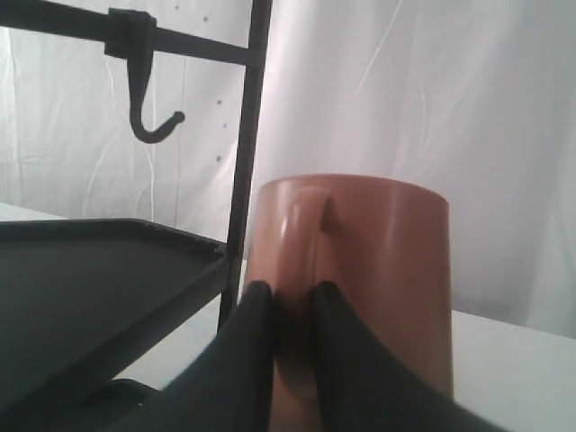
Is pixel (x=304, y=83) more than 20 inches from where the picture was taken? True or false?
True

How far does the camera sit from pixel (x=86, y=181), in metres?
0.922 metres

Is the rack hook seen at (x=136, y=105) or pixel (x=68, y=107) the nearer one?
The rack hook seen at (x=136, y=105)

